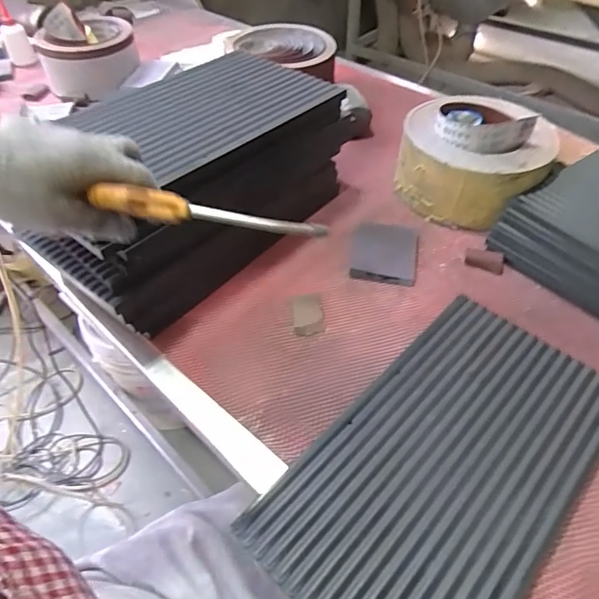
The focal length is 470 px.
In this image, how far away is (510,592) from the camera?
1.413 ft

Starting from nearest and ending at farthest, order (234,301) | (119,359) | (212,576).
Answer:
(212,576)
(234,301)
(119,359)

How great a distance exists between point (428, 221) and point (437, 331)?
247 mm

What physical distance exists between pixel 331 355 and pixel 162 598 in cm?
32.9

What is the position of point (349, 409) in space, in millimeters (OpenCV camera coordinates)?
(59, 132, 563)

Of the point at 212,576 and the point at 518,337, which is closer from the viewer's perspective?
the point at 212,576

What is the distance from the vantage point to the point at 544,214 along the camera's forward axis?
0.736 meters

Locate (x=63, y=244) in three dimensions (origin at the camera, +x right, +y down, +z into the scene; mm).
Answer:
(-306, -71, 608)

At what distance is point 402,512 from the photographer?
477mm

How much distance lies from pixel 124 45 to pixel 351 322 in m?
0.852

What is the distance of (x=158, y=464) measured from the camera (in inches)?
52.50

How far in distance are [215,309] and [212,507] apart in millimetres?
266

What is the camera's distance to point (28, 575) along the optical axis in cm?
25.3

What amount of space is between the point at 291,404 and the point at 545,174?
22.31 inches

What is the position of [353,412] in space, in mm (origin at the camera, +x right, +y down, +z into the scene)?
(64, 134, 560)

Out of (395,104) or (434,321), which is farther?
(395,104)

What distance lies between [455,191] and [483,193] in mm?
43

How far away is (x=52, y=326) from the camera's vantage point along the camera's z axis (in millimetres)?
1441

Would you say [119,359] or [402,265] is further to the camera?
[119,359]

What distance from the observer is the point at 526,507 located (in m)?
0.482

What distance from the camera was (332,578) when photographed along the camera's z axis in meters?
0.440

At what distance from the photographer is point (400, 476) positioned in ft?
1.654

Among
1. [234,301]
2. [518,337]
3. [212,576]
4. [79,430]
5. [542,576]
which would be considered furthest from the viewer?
[79,430]
